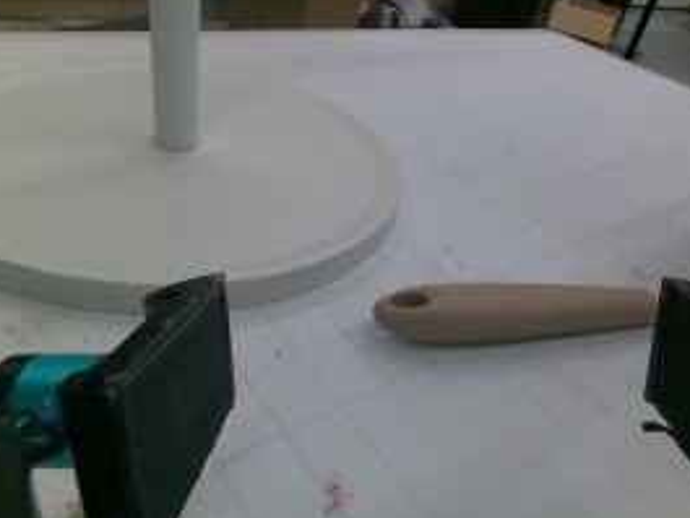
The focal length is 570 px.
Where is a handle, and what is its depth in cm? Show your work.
Location: (524, 311)
Edges: (515, 285), (515, 339)
Span in pixels = 339 - 285 = 54 px
Physical span ~ 2.0 cm
Depth = focal length * physical span / span in pixels = 570 * 2.0 / 54 = 21.1 cm
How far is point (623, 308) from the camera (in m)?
0.22
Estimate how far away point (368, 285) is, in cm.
22.3
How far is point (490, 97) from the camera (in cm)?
43.2
